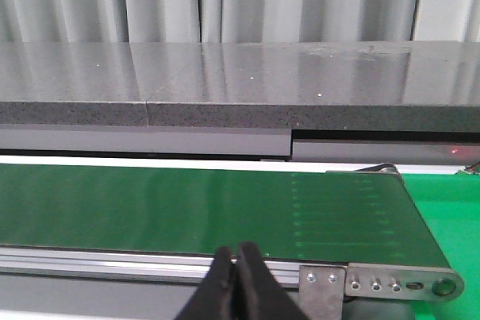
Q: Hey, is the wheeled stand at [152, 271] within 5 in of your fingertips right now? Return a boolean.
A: I can't see the wheeled stand here.
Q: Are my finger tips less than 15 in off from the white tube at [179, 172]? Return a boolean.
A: The camera can't see the white tube from here.
